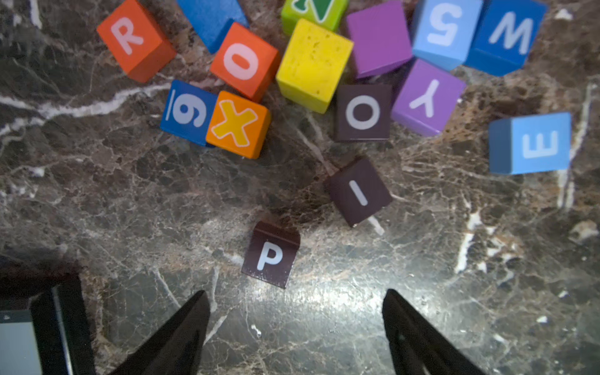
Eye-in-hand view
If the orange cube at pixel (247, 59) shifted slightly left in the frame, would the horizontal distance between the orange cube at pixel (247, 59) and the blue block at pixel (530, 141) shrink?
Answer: No
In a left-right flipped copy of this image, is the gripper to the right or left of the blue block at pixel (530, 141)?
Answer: Right
